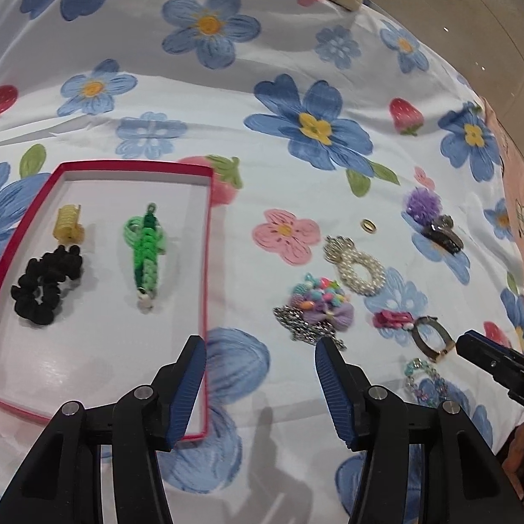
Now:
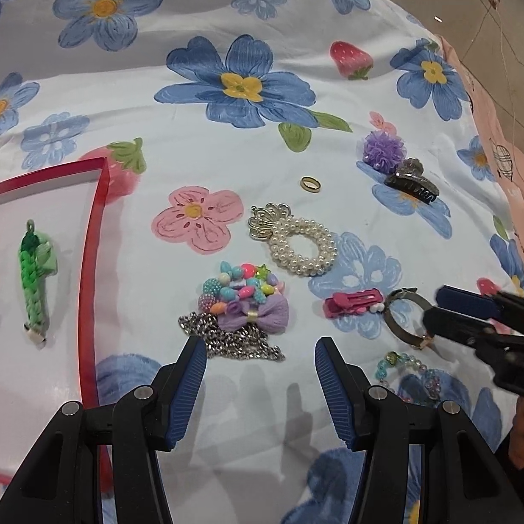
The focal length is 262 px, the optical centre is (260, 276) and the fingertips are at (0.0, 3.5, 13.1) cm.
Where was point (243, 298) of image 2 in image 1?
[325, 301]
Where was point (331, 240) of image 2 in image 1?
[382, 272]
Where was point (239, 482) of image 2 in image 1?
[310, 435]
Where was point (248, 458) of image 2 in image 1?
[318, 416]
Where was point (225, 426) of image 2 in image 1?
[304, 390]
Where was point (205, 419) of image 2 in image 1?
[289, 383]
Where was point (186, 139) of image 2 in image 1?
[274, 168]
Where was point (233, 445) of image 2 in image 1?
[309, 405]
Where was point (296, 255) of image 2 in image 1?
[358, 278]
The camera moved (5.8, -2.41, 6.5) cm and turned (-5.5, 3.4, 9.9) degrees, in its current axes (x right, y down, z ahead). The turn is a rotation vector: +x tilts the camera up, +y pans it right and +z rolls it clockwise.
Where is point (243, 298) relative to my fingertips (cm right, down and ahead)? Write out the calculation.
Match in image 1: (325, 301)
Lens distortion: small
Corrected for the turn = (325, 301) rotated by (5.5, -3.4, -9.9) degrees = (310, 266)
Shift in x = 310 - 243 = 67 px
Pixels from centre = 310 - 260 = 50 px
Depth = (focal length × move right - pixels from centre × move ahead) / shift = (262 × 5.8 - 50 × 6.5) / 67 = (1519.6 - 325) / 67 = 1194.6 / 67 = 17.8 cm
Right of the camera = (x - centre x) × depth / focal length = (243 - 260) × 17.8 / 262 = -1.2 cm
Down from the camera = (y - centre y) × depth / focal length = (298 - 276) × 17.8 / 262 = 1.5 cm
Offset = (right, down, depth) - fingertips = (-1.2, 1.5, 17.8) - (0.0, 3.5, 13.1) = (-1.2, -2.0, 4.7) cm
Between the fingers? no
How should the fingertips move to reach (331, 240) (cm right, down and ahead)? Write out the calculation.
Match in image 1: (382, 272)
Lens distortion: too large to triangulate
Depth by eye ≈ 22.7 cm
Right of the camera ≈ 6.4 cm
Down from the camera ≈ -3.2 cm
Offset = (right, down, depth) - fingertips = (6.4, -3.2, 22.7) - (0.0, 3.5, 13.1) = (6.4, -6.7, 9.6) cm
Between the fingers? no
